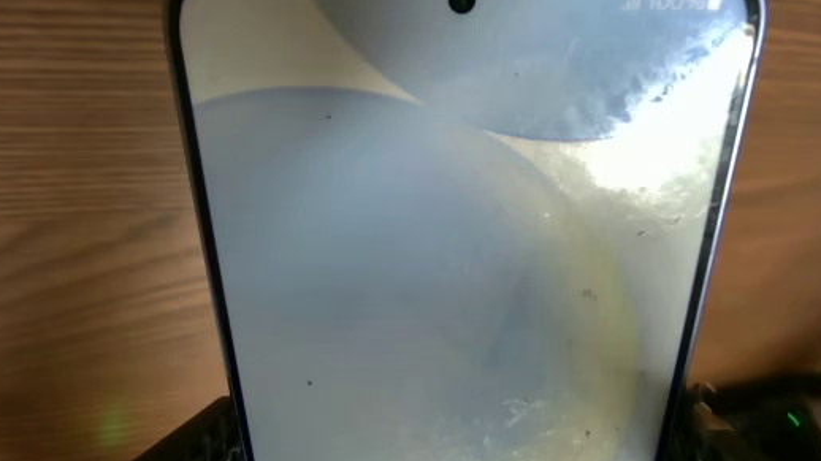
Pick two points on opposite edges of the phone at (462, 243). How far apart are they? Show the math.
Physical size ≈ 7.8 cm
Edge pixels: (203, 243), (714, 243)
Size in the image = 714 − 203 = 511 px
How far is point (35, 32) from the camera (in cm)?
16.0
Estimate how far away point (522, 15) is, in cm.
6.6
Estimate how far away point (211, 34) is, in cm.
6.7
